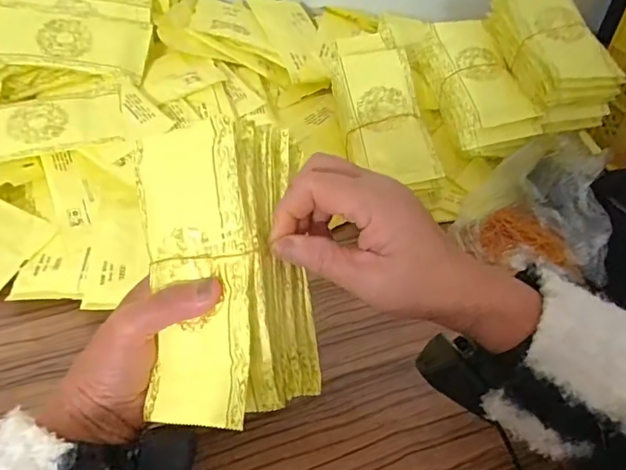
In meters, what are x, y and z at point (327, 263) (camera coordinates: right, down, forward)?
(0.008, 0.016, 0.286)

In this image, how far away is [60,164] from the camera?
543 mm

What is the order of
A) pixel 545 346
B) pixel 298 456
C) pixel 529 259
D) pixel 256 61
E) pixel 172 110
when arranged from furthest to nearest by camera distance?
pixel 256 61 → pixel 172 110 → pixel 529 259 → pixel 298 456 → pixel 545 346

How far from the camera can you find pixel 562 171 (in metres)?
0.49

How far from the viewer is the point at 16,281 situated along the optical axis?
0.47 m

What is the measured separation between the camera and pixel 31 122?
54.5cm

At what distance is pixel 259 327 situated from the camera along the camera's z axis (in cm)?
28.5

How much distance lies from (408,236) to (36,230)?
40.6 centimetres

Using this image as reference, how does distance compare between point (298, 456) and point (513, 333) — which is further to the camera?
point (298, 456)

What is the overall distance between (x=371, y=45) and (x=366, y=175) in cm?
43.0

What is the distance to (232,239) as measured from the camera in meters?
0.28

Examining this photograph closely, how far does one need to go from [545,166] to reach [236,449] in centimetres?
40.8

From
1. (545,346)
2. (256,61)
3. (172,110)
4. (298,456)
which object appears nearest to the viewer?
(545,346)

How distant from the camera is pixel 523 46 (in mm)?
553

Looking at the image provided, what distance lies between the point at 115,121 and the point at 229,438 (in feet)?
1.17

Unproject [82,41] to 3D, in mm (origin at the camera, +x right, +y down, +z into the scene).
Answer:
(-272, -229, 601)

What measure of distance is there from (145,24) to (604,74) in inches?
21.01

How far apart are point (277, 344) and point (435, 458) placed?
0.552 feet

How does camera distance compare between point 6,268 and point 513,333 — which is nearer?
point 513,333

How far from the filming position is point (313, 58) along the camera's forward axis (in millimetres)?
643

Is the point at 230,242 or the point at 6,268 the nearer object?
the point at 230,242

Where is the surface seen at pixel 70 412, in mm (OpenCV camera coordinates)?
(-138, 101, 290)

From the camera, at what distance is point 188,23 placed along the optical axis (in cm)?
64.5
